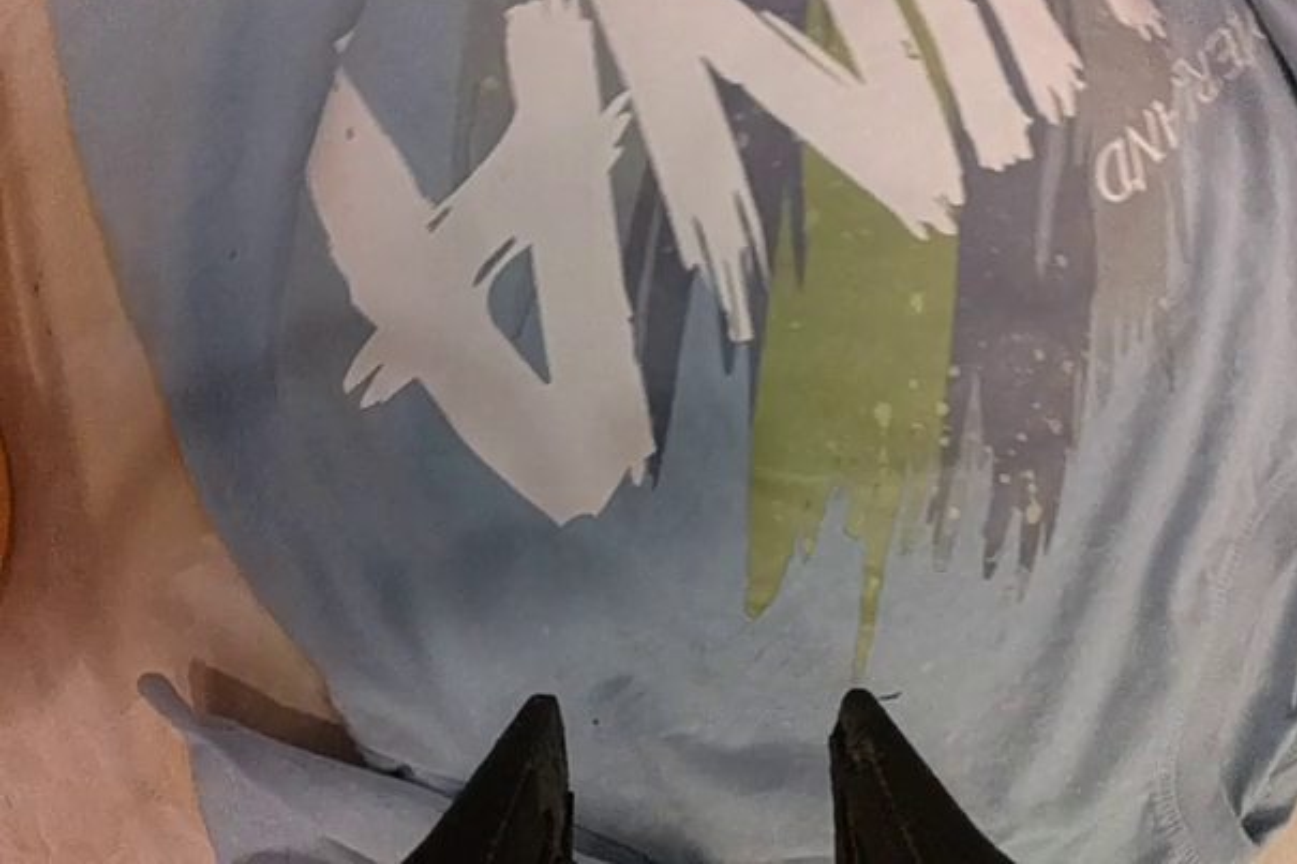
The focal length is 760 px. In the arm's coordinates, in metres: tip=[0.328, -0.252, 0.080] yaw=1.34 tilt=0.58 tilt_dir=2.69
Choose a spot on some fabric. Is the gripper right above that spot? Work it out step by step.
Fabric: pixel (644, 607)
Spot straight below the gripper: (652, 613)
Error right in the picture ≈ -0.001 m
Error up in the picture ≈ 0.002 m
Picture right, in the arm's axes = (cos(yaw), sin(yaw)) = (cos(1.34), sin(1.34)) = (0.229, 0.973)
Picture up, in the arm's axes = (-sin(yaw), cos(yaw)) = (-0.973, 0.229)
Move = error right * picture right + error up * picture up = -0.001 * (0.229, 0.973) + 0.002 * (-0.973, 0.229) = (-0.002, -0.001) m
Target = tip + move = (0.328, -0.252) + (-0.002, -0.001) = (0.326, -0.253) m
Distance to move = sqrt((-0.002)^2 + (-0.001)^2) = 0.002 m
Lined up (within 0.02 m)? 0.002 < 0.02, so yes
